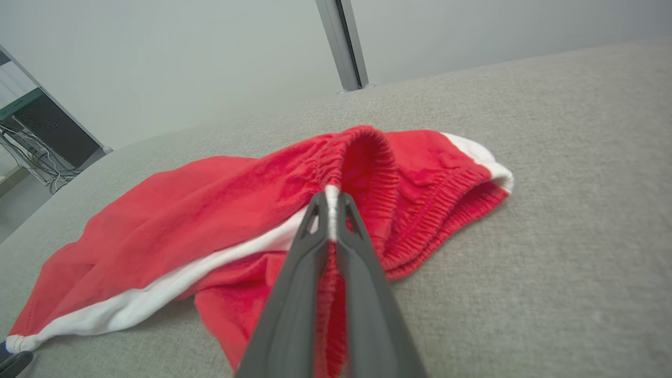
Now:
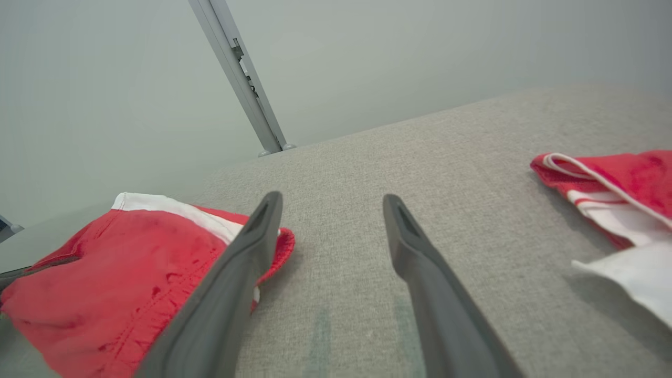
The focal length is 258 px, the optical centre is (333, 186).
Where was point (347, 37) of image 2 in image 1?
out of view
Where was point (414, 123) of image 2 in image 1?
[575, 56]
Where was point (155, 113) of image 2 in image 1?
[235, 40]
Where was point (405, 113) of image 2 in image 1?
[522, 54]
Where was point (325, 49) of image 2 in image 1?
out of view
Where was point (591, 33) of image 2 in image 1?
out of view
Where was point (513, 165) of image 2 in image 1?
out of view
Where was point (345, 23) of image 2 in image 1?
out of view
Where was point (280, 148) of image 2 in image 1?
[360, 88]
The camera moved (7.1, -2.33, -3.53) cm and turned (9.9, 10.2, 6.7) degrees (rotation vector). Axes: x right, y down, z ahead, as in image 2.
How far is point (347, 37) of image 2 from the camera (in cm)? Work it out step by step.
Same point in image 1: out of view, so can't triangulate
Depth ≈ 51.7 cm
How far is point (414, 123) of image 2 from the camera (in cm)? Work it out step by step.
Same point in image 1: (575, 56)
Lens distortion: too large to triangulate
Depth ≈ 33.2 cm
